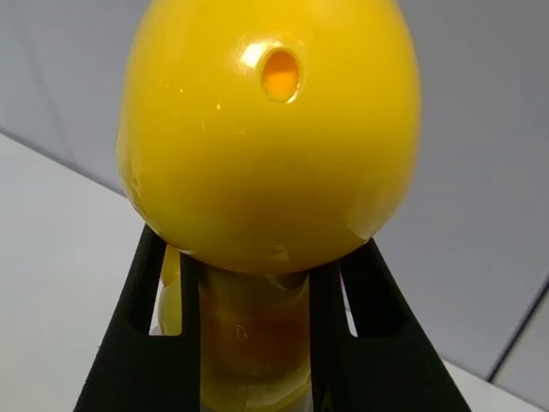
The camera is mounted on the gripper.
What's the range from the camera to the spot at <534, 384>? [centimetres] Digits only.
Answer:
34.5
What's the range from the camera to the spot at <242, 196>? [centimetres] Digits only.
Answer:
8.1
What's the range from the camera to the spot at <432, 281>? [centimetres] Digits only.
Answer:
33.9
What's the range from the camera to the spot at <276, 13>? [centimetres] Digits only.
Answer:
7.8
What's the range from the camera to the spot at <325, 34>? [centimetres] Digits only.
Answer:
7.8
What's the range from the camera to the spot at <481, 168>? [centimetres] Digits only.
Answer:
27.4
